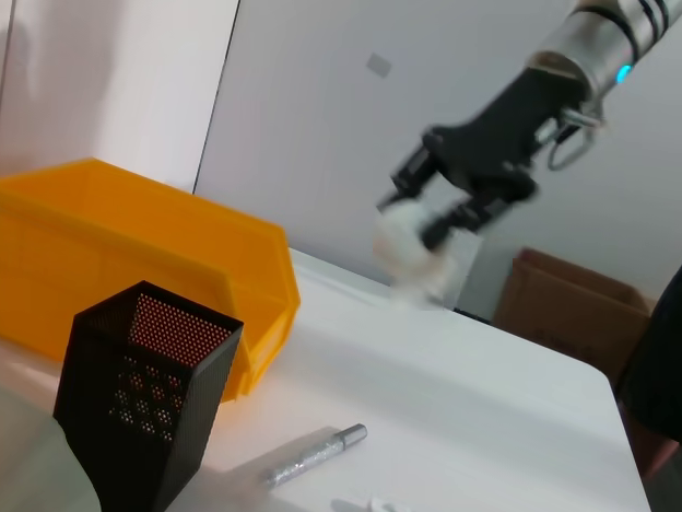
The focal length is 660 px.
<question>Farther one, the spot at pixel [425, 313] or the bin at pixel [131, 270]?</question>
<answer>The spot at pixel [425, 313]</answer>
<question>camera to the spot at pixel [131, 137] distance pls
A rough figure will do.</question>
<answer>72 cm</answer>
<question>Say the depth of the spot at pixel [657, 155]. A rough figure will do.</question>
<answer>243 cm</answer>
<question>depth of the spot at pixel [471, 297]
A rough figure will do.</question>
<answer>269 cm</answer>
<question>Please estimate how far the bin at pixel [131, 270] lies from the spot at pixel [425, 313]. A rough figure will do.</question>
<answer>44 cm</answer>
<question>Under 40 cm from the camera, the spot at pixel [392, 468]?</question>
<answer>No</answer>
